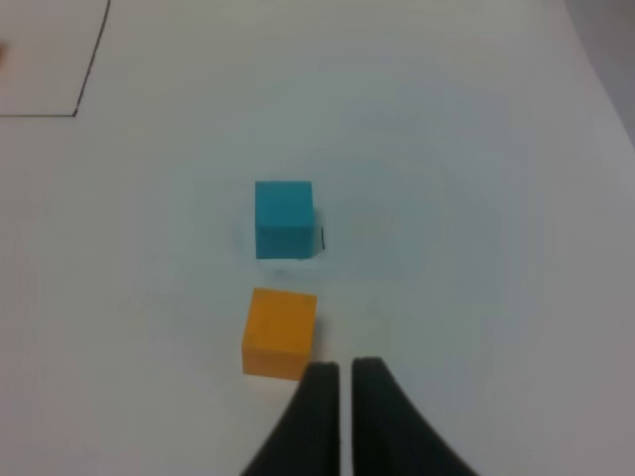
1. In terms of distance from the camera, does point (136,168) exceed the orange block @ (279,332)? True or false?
True.
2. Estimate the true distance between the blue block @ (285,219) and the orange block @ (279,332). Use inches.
3.4 in.
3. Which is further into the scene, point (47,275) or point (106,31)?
Point (106,31).
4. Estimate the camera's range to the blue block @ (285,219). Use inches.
16.0 in.
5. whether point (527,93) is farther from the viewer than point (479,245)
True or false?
True.
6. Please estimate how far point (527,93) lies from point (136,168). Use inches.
14.2 in.
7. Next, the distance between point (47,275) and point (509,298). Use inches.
12.7 in.
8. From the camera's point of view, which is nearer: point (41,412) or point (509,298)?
Point (41,412).
